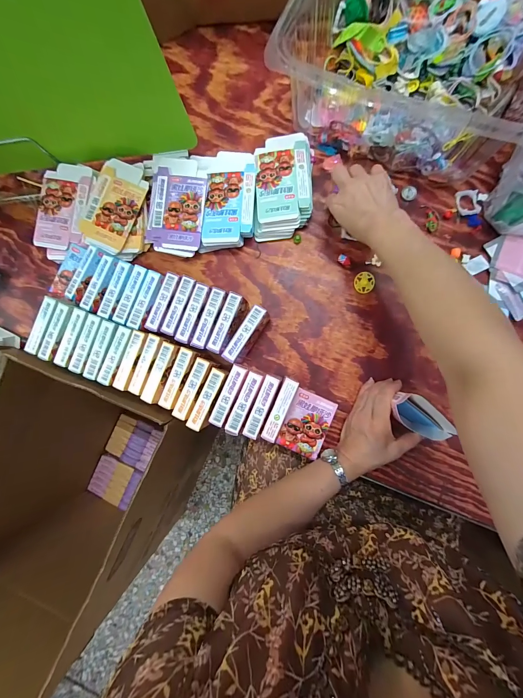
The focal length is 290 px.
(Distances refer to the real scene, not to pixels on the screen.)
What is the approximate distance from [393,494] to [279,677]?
0.36 meters

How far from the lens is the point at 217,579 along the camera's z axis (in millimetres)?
286

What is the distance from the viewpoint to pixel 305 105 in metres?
0.49

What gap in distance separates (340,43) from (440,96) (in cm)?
17.8

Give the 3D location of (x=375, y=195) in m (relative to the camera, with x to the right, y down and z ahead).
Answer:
(0.150, -0.202, 0.379)

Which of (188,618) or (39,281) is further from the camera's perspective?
(39,281)

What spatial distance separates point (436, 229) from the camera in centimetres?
46.6

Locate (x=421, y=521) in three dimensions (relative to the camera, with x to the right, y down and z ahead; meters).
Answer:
(0.254, 0.273, 0.456)

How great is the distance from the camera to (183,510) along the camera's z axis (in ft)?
3.55

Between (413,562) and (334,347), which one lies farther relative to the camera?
(334,347)

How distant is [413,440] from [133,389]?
411 mm

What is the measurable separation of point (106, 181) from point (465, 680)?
689mm

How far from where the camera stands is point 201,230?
1.556ft

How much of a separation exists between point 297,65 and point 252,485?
2.022 ft

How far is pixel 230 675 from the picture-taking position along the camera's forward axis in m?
0.17

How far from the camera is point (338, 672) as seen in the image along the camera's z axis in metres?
0.17

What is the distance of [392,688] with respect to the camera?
0.18 meters

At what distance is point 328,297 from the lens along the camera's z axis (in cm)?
47.6

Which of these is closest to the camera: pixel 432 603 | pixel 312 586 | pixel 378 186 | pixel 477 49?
pixel 432 603

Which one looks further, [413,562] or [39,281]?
[39,281]

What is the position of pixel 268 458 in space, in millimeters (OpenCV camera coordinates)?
(11, 190, 499)

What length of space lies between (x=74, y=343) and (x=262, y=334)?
29.3cm

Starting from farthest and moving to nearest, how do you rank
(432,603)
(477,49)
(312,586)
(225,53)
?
1. (225,53)
2. (477,49)
3. (312,586)
4. (432,603)
